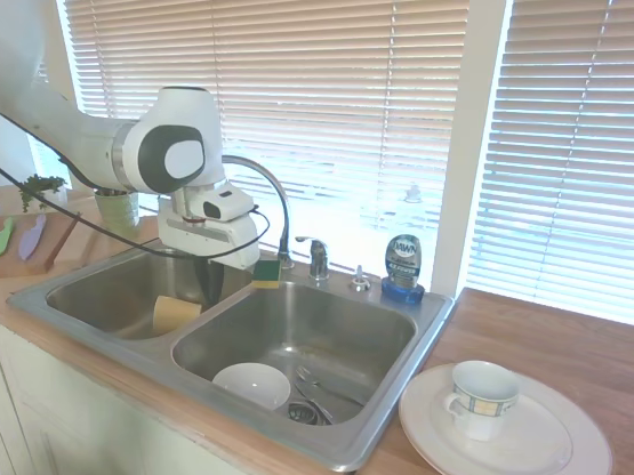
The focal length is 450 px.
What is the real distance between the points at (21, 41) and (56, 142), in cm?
19.5
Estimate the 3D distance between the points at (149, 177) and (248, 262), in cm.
19.5
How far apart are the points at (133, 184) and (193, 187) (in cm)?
10.1
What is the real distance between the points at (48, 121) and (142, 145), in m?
0.112
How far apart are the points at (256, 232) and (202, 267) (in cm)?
13.1
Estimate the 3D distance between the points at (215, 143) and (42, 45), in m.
0.274
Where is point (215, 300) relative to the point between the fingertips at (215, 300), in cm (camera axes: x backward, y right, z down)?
1.3, 0.2, -0.1
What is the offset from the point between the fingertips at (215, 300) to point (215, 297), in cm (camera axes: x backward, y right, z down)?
1.7, 0.2, -0.7
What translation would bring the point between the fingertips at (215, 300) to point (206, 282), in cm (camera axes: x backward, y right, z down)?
2.4, -1.3, -3.3
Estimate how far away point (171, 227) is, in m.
0.753
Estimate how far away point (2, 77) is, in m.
0.385
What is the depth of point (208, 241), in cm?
70.5
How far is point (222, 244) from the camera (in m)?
0.687
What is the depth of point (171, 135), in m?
0.557
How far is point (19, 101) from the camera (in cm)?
42.8
